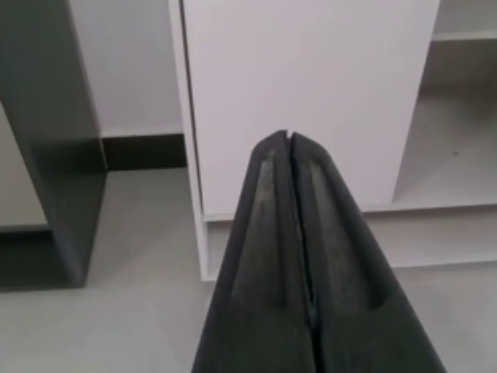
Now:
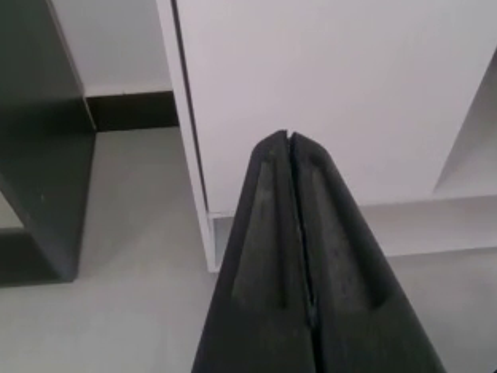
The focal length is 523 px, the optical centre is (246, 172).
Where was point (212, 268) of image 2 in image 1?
[206, 276]
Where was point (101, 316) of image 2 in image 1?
[105, 318]
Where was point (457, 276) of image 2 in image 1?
[423, 288]
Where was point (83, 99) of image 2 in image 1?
[99, 139]
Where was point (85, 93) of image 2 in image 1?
[101, 134]
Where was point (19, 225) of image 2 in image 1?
[44, 222]
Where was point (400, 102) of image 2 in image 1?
[355, 113]
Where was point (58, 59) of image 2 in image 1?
[82, 102]
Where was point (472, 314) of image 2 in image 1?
[436, 319]
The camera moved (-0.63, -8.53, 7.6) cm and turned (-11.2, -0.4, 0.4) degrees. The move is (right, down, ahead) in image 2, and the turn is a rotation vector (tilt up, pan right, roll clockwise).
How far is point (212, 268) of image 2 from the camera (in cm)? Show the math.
Same point in image 1: (206, 276)
Lens distortion: small
With the camera's turn undone = (206, 276) rotated by (11.2, 0.4, -0.4) degrees = (211, 173)
Disparity in y = 173 − 268 = -95 px
Pixels from centre = 173 − 172 = 1 px
Depth = (focal length × move down − pixels from centre × move ahead) / disparity = (523 × (-8.53) − 1 × 7.6) / (-95) = (-4461.19 − 7.6) / (-95) = -4468.79 / (-95) = 47.0 cm
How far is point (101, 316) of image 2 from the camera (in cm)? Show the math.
Same point in image 1: (105, 318)
Lens distortion: small
With the camera's turn undone = (105, 318) rotated by (11.2, 0.4, -0.4) degrees = (114, 213)
Disparity in y = 213 − 316 = -103 px
Pixels from centre = 213 − 172 = 41 px
Depth = (focal length × move down − pixels from centre × move ahead) / disparity = (523 × (-8.53) − 41 × 7.6) / (-103) = (-4461.19 − 311.6) / (-103) = -4772.79 / (-103) = 46.3 cm
